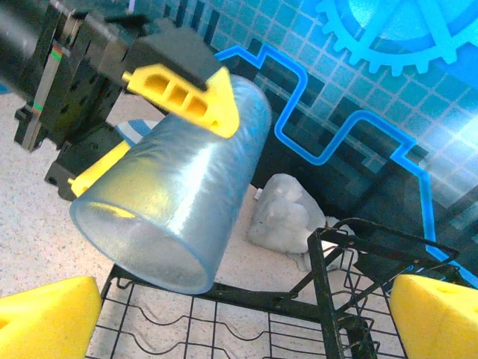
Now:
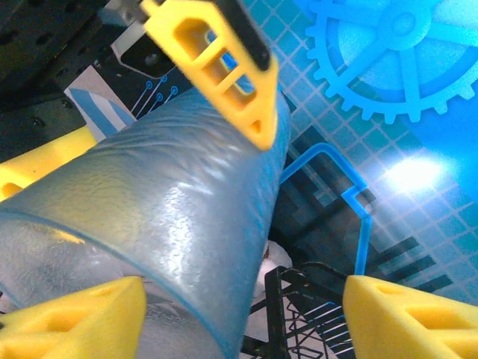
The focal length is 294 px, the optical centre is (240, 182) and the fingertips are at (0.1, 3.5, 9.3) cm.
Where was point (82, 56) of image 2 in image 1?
[109, 97]
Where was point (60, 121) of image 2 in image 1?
[105, 142]
